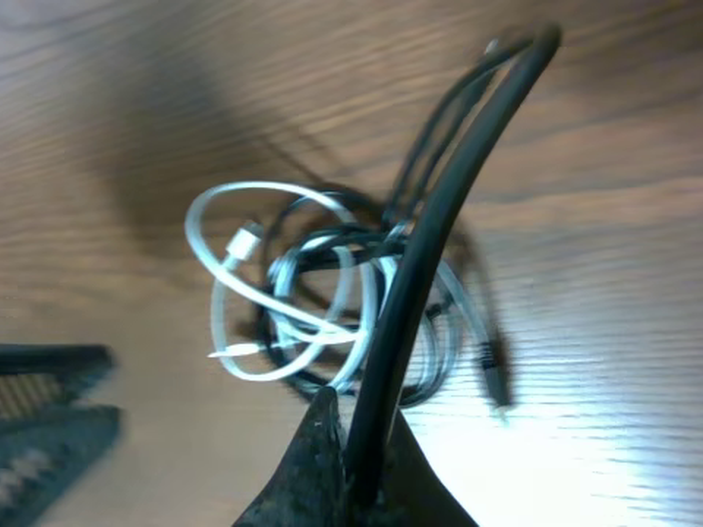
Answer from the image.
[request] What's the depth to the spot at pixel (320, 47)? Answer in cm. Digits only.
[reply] 25.5
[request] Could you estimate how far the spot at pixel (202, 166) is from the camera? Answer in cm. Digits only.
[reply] 29.9
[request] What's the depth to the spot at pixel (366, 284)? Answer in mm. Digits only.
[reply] 249
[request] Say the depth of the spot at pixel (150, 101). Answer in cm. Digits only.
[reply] 31.2
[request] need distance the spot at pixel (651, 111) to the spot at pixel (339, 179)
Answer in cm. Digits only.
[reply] 14.5
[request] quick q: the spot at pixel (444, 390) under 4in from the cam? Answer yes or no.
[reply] No
